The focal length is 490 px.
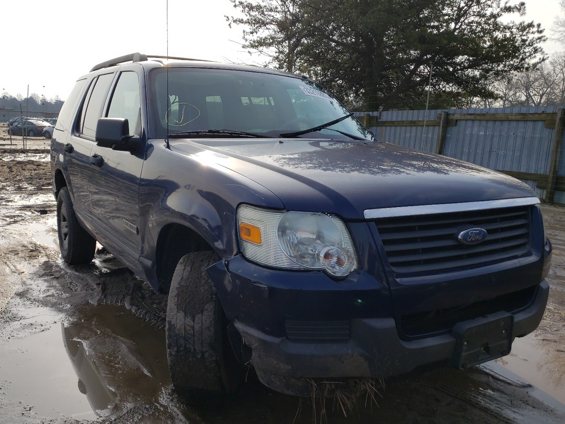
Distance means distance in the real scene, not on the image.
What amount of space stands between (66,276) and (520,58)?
21964 mm

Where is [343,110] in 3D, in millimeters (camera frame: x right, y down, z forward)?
(492, -810, 3921)

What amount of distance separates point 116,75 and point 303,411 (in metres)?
2.80

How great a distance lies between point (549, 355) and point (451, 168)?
1609mm

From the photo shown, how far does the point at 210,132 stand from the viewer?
3.04m

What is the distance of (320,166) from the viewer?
7.67 feet

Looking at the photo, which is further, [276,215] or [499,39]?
[499,39]

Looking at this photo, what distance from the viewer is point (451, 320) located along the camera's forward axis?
213cm

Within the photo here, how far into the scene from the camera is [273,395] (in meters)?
2.62

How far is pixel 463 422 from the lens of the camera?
2.41 metres

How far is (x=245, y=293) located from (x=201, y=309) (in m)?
0.41

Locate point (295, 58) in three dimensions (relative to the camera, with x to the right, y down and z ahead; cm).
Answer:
(56, -675, 2172)

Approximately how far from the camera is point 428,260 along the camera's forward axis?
80.5 inches

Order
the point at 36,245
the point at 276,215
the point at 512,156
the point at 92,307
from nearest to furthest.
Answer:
1. the point at 276,215
2. the point at 92,307
3. the point at 36,245
4. the point at 512,156

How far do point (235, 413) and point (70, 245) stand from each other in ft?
9.98

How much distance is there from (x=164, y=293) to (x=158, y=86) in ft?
4.33

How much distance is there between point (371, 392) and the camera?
7.09 ft

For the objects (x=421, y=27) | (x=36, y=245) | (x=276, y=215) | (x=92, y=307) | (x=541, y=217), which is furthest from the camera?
(x=421, y=27)

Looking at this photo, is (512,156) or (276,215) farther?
(512,156)

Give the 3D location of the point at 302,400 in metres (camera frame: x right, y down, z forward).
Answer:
(0.11, 1.01, 2.61)

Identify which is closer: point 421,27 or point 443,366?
point 443,366

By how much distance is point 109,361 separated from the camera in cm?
304

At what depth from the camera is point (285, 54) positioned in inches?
878
